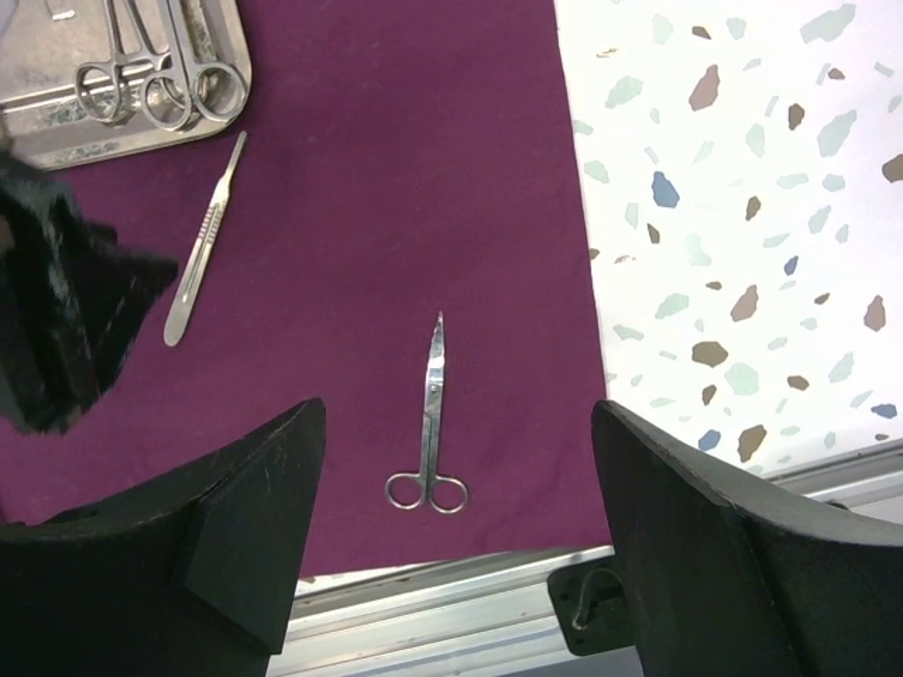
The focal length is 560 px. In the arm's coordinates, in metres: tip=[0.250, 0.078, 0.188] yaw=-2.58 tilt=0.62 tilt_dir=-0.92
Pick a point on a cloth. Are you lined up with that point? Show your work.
Cloth: at (405, 189)
Spot straight below the gripper: (481, 297)
Gap right in the image ≈ -0.041 m
Gap up in the image ≈ 0.060 m
Image right, in the arm's axes = (cos(yaw), sin(yaw)) = (cos(-2.58), sin(-2.58)) = (-0.846, -0.533)
Image up, in the arm's axes = (-sin(yaw), cos(yaw)) = (0.533, -0.846)
Move = gap right × image right + gap up × image up = -0.041 × (-0.846, -0.533) + 0.060 × (0.533, -0.846) = (0.067, -0.029) m
Target = tip + move = (0.250, 0.078) + (0.067, -0.029) = (0.317, 0.049) m
Distance to move = √(0.067² + (-0.029)²) = 0.073 m
Lined up (within 0.02 m)? 0.073 ≥ 0.02, so no
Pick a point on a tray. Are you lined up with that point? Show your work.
Tray: at (54, 35)
Spot straight below the gripper: (481, 297)
Gap right in the image ≈ -0.224 m
Gap up in the image ≈ 0.140 m
Image right, in the arm's axes = (cos(yaw), sin(yaw)) = (cos(-2.58), sin(-2.58)) = (-0.846, -0.533)
Image up, in the arm's axes = (-sin(yaw), cos(yaw)) = (0.533, -0.846)
Move = gap right × image right + gap up × image up = -0.224 × (-0.846, -0.533) + 0.140 × (0.533, -0.846) = (0.264, 0.001) m
Target = tip + move = (0.250, 0.078) + (0.264, 0.001) = (0.514, 0.079) m
Distance to move = √(0.264² + 0.001²) = 0.264 m
Lined up (within 0.02 m)? 0.264 ≥ 0.02, so no
